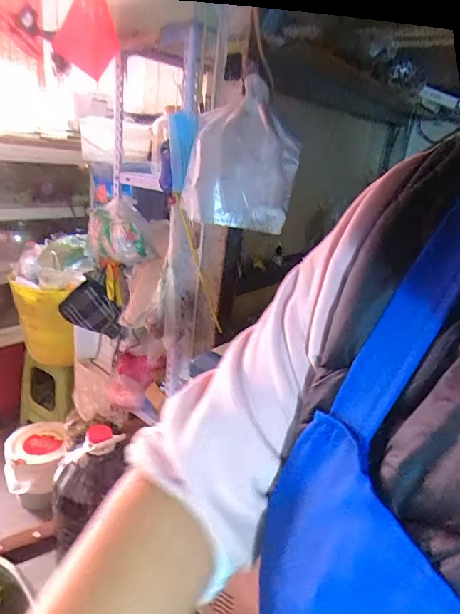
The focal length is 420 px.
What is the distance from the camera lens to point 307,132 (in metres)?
1.09

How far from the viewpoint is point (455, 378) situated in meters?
0.17

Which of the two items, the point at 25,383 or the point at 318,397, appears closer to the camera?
the point at 318,397

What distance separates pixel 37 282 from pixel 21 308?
0.386 feet

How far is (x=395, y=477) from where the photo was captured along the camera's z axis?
0.562 feet

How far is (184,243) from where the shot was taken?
40.23 inches

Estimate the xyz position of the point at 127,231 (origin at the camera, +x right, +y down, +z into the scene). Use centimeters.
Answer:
(-27.6, -20.5, 112.4)

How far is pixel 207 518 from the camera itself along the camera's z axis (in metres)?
0.26

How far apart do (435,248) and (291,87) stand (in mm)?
873

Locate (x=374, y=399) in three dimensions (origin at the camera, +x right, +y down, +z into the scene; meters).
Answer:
(0.067, 0.043, 0.194)

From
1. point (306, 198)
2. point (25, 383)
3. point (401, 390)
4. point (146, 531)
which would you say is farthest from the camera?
point (25, 383)

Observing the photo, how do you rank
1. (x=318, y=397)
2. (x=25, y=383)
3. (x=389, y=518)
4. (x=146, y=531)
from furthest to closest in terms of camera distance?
(x=25, y=383) → (x=146, y=531) → (x=318, y=397) → (x=389, y=518)

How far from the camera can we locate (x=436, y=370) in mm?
178

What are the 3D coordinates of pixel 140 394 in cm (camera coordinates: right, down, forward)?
(-26.8, 26.2, 124.9)

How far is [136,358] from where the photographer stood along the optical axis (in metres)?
1.25

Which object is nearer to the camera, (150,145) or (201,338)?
(201,338)

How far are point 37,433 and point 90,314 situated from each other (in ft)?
1.92

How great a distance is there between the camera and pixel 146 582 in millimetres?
247

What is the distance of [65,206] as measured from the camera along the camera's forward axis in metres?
1.77

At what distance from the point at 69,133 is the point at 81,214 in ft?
1.09

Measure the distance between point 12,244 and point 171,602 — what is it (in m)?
1.67

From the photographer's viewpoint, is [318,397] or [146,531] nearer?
[318,397]

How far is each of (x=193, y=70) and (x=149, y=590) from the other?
0.98 meters
